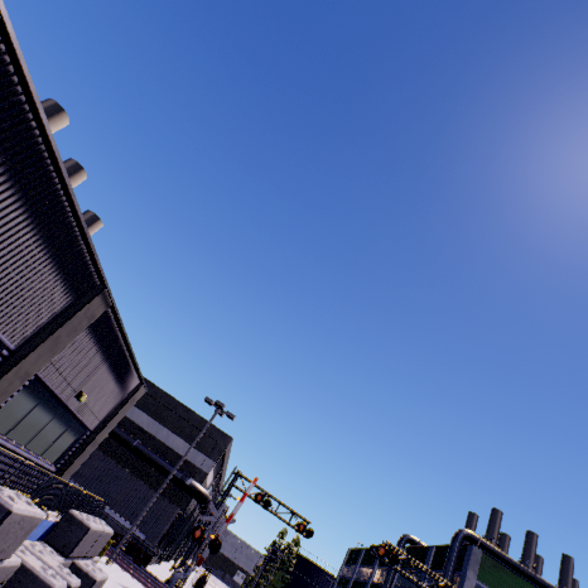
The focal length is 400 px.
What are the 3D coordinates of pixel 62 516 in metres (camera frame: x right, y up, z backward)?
(-7.34, -7.02, -14.10)

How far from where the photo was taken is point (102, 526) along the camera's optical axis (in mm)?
15830

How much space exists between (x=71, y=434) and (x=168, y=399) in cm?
2439

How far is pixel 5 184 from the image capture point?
731 cm

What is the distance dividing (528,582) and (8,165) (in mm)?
47783

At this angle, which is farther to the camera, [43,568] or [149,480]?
[149,480]

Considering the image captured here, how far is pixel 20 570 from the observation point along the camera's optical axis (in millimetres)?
10594

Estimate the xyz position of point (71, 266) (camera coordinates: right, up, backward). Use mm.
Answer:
(-5310, 726, -10075)

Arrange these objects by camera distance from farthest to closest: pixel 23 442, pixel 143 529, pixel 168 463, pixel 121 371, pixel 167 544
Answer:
pixel 167 544, pixel 168 463, pixel 143 529, pixel 121 371, pixel 23 442

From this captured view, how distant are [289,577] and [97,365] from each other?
287 ft

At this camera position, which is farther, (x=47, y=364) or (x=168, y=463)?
(x=168, y=463)

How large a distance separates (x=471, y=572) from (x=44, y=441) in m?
37.4

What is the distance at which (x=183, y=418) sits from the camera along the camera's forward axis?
38865 millimetres

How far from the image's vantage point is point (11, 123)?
673 centimetres

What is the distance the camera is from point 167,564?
1917 inches

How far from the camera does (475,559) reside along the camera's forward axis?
120 feet

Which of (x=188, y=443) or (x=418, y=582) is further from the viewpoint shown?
(x=188, y=443)

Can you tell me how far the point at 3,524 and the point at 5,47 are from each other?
333 inches

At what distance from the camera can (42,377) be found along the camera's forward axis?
11770 millimetres

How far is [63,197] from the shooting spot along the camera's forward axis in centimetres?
858

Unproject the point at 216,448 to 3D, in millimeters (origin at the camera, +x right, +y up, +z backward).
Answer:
(-6779, -13586, -38030)

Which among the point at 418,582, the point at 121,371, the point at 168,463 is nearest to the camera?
the point at 121,371

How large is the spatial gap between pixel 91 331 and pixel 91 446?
695 centimetres
